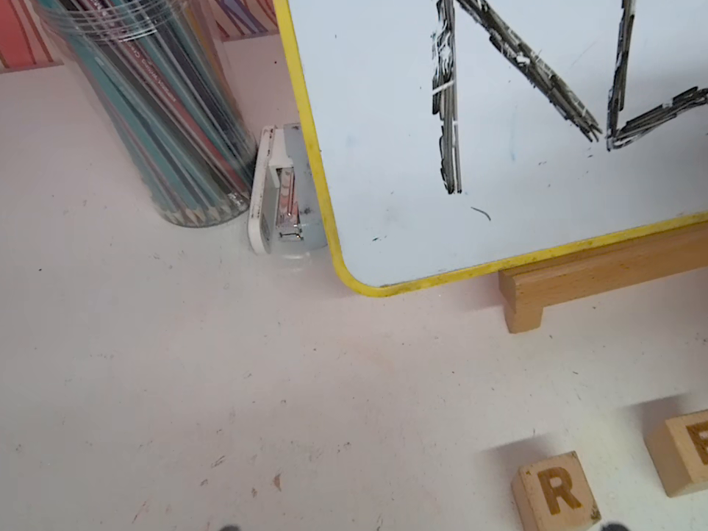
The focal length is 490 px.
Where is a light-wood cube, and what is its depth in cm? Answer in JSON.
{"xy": [552, 490], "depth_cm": 22.5}
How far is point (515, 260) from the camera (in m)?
0.27
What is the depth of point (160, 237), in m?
0.35
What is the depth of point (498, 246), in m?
0.26
